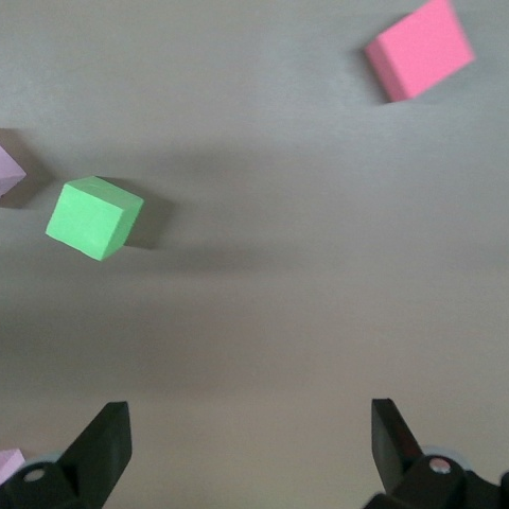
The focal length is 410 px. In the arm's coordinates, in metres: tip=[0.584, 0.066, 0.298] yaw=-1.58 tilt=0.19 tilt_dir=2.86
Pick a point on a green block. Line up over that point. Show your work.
Green block: pixel (93, 216)
Spot straight below the gripper: (280, 229)
Offset right in the picture ~ -0.178 m
Offset up in the picture ~ 0.027 m
Picture right, in the arm's axes = (cos(yaw), sin(yaw)) = (cos(-1.58), sin(-1.58)) = (-0.009, -1.000)
Picture up, in the arm's axes = (-sin(yaw), cos(yaw)) = (1.000, -0.009)
Move = offset right * picture right + offset up * picture up = -0.178 * (-0.009, -1.000) + 0.027 * (1.000, -0.009) = (0.029, 0.178) m
Goal = tip + move = (0.584, 0.066) + (0.029, 0.178) = (0.613, 0.244) m
Length of the move = sqrt(0.029**2 + 0.178**2) = 0.180 m
Already lined up (within 0.02 m)? 0.180 >= 0.02, so no
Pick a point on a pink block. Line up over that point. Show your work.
Pink block: pixel (421, 50)
Spot straight below the gripper: (280, 229)
Offset right in the picture ~ 0.121 m
Offset up in the picture ~ 0.169 m
Picture right, in the arm's axes = (cos(yaw), sin(yaw)) = (cos(-1.58), sin(-1.58)) = (-0.009, -1.000)
Picture up, in the arm's axes = (-sin(yaw), cos(yaw)) = (1.000, -0.009)
Move = offset right * picture right + offset up * picture up = 0.121 * (-0.009, -1.000) + 0.169 * (1.000, -0.009) = (0.168, -0.123) m
Goal = tip + move = (0.584, 0.066) + (0.168, -0.123) = (0.752, -0.057) m
Length of the move = sqrt(0.168**2 + (-0.123)**2) = 0.208 m
Already lined up (within 0.02 m)? 0.208 >= 0.02, so no
